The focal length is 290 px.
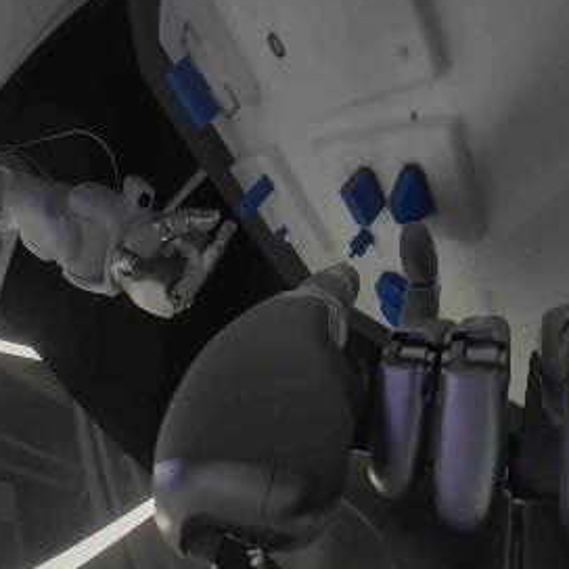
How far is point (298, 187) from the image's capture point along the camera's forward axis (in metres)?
0.255

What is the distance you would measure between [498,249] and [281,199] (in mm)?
211

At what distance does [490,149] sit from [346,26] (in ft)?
0.235

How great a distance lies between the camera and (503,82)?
0.065 meters

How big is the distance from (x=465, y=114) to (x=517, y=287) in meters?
0.078

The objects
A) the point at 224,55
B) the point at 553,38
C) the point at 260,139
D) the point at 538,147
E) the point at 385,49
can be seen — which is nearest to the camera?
the point at 553,38

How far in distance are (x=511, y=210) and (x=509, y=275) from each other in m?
0.035

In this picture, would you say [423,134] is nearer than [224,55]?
Yes

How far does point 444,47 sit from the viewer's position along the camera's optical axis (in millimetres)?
76

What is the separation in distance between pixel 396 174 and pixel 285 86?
87 millimetres

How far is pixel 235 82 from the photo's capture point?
0.199 m

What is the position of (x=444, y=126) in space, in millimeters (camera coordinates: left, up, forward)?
(-60, 51, 92)

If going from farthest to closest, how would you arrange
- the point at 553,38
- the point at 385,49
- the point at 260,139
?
1. the point at 260,139
2. the point at 385,49
3. the point at 553,38

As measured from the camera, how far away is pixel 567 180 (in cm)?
6.1

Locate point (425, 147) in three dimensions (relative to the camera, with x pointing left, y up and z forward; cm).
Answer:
(-5.8, 4.8, 10.6)

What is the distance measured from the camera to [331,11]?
99 millimetres

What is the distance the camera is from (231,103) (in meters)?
0.215

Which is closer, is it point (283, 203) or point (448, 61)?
point (448, 61)

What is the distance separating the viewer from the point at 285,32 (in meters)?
0.130

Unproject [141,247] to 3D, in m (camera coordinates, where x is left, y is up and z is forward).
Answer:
(0.188, 0.037, 0.355)

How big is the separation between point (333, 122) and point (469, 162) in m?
0.088

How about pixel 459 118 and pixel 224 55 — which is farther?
pixel 224 55

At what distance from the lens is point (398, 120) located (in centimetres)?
11.8
